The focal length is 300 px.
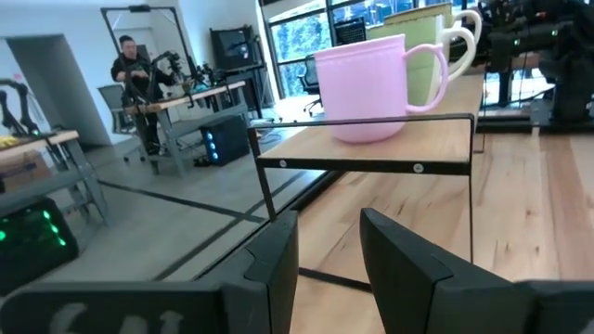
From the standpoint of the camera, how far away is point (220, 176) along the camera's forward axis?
336.1cm

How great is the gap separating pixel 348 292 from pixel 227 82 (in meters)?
3.76

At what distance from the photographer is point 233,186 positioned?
3.02m

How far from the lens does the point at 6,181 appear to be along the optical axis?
3.00m

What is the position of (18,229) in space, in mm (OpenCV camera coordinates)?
(-1936, 411, 2043)

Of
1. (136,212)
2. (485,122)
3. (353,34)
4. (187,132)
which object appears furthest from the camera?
(353,34)

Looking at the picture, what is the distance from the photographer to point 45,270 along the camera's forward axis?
2.17 metres

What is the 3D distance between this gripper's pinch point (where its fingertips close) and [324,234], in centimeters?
32.8

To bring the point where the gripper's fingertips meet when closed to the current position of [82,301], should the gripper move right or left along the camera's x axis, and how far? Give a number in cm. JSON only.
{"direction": "left", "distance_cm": 3.6}

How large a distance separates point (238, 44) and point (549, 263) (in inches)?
190.20

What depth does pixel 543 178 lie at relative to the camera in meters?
0.45

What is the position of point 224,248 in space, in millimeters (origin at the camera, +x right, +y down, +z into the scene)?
(-510, 526, 2016)

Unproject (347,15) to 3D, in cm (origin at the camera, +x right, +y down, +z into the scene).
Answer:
(70.5, -229.9, 444.7)

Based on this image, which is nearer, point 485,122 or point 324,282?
point 324,282

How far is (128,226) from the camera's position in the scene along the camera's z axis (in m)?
2.62

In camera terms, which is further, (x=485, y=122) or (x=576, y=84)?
(x=485, y=122)

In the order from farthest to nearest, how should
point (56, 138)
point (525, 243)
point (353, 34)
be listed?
point (353, 34) > point (56, 138) > point (525, 243)

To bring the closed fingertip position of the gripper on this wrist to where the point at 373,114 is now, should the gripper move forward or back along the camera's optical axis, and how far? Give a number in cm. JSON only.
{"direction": "forward", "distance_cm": 15.6}

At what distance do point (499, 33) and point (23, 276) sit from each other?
293.2 cm

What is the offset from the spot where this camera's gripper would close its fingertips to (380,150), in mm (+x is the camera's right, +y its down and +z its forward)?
(62, -36, 158)

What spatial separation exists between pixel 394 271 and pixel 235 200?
8.873 feet

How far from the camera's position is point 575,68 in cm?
53.7

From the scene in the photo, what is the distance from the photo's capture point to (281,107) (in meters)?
5.73

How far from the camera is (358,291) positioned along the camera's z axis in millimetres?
318

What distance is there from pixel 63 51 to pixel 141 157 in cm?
264.2

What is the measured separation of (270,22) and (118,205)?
3853 mm

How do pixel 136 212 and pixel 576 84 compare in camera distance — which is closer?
pixel 576 84
